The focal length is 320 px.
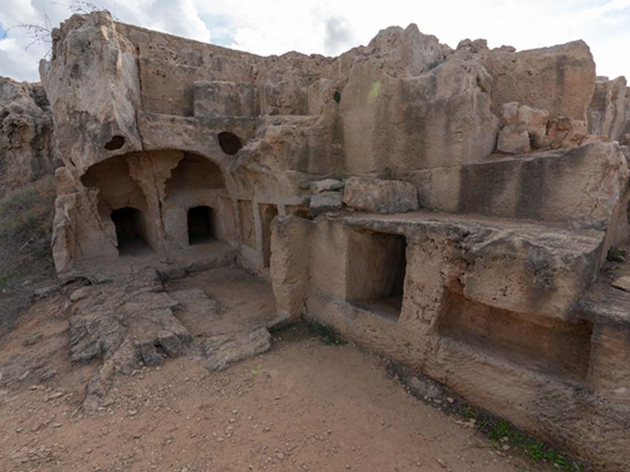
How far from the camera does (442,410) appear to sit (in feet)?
11.4

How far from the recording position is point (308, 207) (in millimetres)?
5445

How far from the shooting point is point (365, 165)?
5331 millimetres

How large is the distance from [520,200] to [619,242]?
167cm

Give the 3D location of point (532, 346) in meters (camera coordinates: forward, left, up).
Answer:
(3.28, -2.24, -1.14)

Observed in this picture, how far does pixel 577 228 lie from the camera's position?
128 inches

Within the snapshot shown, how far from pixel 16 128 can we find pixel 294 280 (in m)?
12.8

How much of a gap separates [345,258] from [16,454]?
404cm

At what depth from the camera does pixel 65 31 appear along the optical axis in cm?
666

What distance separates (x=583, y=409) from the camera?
8.81ft

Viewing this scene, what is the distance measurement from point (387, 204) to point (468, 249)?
1.49 m

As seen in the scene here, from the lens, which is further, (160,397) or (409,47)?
(409,47)

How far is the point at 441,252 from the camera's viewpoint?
3.50 m

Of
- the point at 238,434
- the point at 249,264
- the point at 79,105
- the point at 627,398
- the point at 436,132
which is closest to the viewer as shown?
the point at 627,398

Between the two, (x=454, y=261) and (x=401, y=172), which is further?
(x=401, y=172)

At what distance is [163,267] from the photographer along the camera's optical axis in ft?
25.7

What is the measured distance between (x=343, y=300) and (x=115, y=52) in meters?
6.63

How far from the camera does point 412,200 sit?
15.4 ft

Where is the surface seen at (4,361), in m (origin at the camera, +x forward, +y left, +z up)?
(4.65, 4.52, -1.83)

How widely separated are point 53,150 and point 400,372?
14.5m

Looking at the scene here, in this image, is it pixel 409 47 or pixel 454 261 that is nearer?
pixel 454 261

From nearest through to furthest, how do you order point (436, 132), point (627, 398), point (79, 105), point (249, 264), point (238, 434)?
point (627, 398) → point (238, 434) → point (436, 132) → point (79, 105) → point (249, 264)

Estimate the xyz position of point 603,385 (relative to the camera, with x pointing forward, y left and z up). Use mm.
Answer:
(2586, -2341, -1214)
